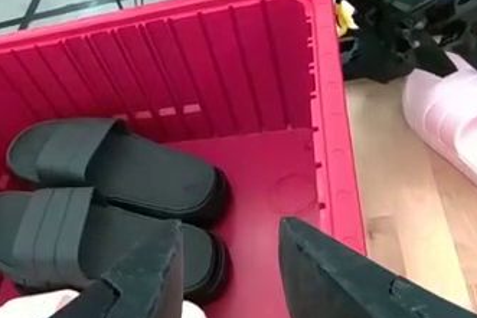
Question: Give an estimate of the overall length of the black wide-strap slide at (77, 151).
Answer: Maybe 0.278 metres.

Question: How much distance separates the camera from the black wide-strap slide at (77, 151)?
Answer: I'd say 0.539 metres.

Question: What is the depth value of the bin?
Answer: It's 0.534 metres away.

